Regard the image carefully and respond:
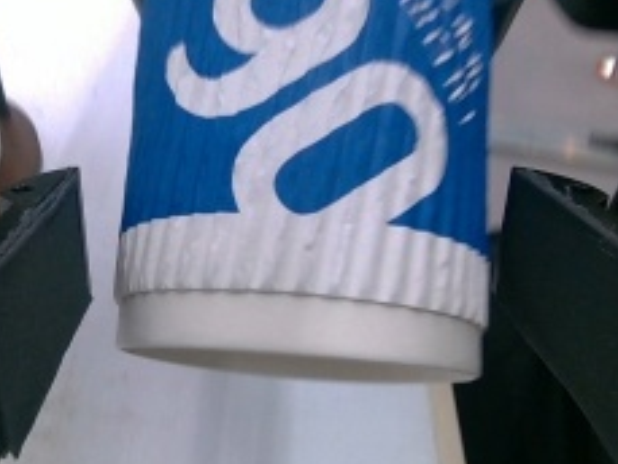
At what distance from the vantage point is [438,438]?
235mm

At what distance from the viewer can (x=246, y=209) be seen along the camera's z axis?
6.7 cm

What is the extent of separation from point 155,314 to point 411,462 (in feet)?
0.60

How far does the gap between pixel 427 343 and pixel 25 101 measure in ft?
0.99

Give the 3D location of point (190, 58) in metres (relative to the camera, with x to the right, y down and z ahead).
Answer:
(-0.015, -0.021, 0.070)

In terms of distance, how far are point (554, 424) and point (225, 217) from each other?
223 millimetres

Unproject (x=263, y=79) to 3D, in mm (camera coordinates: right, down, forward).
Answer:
(-6, -18, 68)

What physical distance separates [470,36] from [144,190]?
46 millimetres

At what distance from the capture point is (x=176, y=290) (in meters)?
0.07

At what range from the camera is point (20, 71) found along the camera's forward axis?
32.1cm

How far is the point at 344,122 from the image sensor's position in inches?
2.69

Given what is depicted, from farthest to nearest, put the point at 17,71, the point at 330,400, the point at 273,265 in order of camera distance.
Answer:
the point at 17,71
the point at 330,400
the point at 273,265

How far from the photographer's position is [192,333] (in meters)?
0.07

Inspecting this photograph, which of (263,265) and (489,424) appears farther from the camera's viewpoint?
(489,424)

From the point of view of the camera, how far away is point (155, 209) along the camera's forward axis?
0.236 feet

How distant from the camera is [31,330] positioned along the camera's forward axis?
0.07 metres

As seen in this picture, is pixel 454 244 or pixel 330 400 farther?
pixel 330 400

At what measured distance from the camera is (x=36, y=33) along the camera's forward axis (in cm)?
34.4

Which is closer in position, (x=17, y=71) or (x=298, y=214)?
(x=298, y=214)

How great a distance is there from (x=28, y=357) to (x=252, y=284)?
0.110 ft

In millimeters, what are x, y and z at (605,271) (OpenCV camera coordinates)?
(37, 5, 78)

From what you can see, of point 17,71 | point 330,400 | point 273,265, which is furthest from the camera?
point 17,71
